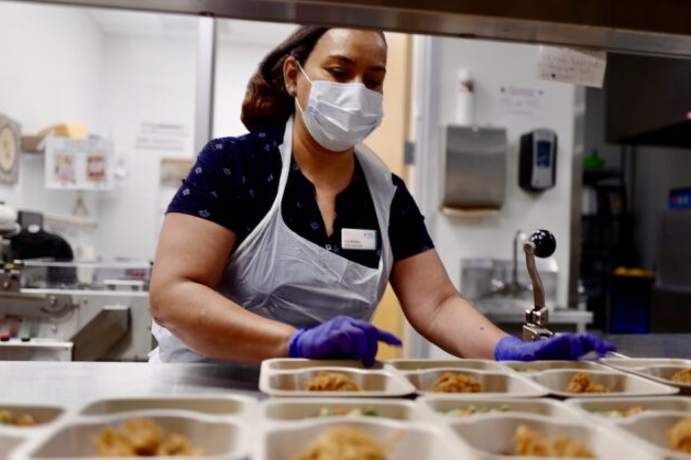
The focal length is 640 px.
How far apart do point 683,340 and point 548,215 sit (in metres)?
1.37

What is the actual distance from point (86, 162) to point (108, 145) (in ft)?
0.61

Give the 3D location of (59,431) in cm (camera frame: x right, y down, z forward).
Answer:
(-39, 28, 89)

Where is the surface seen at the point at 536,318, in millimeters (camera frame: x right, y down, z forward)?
(497, 231, 1643)

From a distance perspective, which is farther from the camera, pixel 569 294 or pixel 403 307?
pixel 569 294

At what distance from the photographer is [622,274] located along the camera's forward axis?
6691mm

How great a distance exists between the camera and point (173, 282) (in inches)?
61.7

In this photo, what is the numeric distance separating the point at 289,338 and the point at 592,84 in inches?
35.0

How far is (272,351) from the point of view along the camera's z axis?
145cm

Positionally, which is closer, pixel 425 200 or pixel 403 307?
pixel 403 307

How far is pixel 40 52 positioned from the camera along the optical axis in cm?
472

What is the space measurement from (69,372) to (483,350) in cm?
103

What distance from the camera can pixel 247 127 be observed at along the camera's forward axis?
206cm

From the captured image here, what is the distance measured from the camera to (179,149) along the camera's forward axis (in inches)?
232

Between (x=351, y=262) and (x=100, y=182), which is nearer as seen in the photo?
(x=351, y=262)

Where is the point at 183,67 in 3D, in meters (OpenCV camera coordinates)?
(-1.47, -1.48, 5.93)

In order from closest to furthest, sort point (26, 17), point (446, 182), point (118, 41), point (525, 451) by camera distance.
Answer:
point (525, 451) → point (446, 182) → point (26, 17) → point (118, 41)

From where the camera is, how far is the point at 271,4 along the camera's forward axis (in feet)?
3.98

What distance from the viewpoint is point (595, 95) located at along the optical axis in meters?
7.98

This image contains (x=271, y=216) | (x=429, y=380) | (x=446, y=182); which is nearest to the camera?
(x=429, y=380)

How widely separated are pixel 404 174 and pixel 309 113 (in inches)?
86.5

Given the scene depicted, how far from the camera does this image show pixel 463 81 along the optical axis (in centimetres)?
368

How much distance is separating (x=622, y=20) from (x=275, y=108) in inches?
41.4
